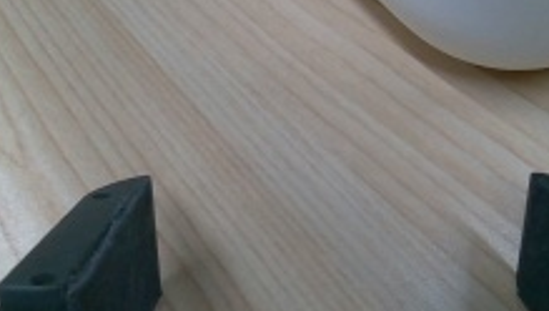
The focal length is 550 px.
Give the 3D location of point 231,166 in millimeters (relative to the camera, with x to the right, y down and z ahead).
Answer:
(-9, 3, 119)

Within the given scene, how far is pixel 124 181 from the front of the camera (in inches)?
3.41

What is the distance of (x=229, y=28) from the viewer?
0.141 metres

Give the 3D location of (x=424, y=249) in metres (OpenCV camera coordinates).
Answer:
(0.030, 0.019, 0.108)

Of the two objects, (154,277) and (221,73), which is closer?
(154,277)

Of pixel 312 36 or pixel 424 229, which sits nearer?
pixel 424 229

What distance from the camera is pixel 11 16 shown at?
0.476 feet

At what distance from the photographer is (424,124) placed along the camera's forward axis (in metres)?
0.124

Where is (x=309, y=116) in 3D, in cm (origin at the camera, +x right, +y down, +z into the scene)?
(0.8, -0.9, 12.6)

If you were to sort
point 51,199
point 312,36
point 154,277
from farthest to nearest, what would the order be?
point 312,36 > point 51,199 > point 154,277

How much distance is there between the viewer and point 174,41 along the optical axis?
0.455 feet

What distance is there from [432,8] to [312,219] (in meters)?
0.052

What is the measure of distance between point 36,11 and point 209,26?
46 mm

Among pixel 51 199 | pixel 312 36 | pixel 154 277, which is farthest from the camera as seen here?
pixel 312 36

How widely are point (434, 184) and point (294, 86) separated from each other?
0.131ft

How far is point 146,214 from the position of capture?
3.33 inches

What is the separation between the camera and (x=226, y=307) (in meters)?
0.103

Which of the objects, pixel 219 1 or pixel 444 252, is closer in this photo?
pixel 444 252

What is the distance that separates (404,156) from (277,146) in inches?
1.11

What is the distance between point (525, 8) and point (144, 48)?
88 mm

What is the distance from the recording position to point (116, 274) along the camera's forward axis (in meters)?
0.072

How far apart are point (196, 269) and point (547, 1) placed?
8.7cm

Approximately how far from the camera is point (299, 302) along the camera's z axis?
103mm
